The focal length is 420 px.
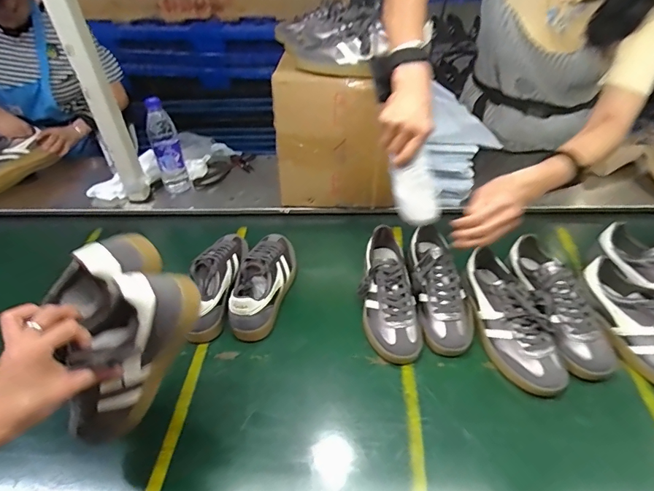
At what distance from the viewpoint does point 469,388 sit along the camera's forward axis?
2.222 feet

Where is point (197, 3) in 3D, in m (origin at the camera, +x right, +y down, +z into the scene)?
(-0.505, -0.943, 1.635)

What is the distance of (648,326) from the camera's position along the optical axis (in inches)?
25.36

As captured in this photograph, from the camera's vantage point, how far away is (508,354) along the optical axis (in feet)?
2.155

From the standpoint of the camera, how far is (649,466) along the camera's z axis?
1.991 feet

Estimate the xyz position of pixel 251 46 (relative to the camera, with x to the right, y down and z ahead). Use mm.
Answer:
(-297, -783, 1653)

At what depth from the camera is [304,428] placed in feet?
2.003

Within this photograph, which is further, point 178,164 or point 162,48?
point 162,48

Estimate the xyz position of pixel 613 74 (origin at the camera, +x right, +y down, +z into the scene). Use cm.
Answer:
(50.2, -30.0, 73.6)

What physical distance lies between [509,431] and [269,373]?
0.393 meters

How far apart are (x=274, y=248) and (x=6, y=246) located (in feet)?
2.552

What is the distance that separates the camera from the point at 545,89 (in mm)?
881

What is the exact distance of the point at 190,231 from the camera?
3.342ft

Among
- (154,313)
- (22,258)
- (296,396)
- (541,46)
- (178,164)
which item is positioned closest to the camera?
(154,313)

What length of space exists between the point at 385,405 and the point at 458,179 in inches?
19.77

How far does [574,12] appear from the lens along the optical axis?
0.732 meters

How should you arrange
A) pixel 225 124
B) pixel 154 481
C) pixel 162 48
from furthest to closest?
pixel 225 124, pixel 162 48, pixel 154 481

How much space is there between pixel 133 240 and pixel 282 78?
457 mm

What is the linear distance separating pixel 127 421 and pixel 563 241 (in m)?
0.871

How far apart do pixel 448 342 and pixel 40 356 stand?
54.7 centimetres

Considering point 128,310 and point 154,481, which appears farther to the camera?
point 154,481

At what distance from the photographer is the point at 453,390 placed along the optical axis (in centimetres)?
68.3

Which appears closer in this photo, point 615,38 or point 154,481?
point 154,481
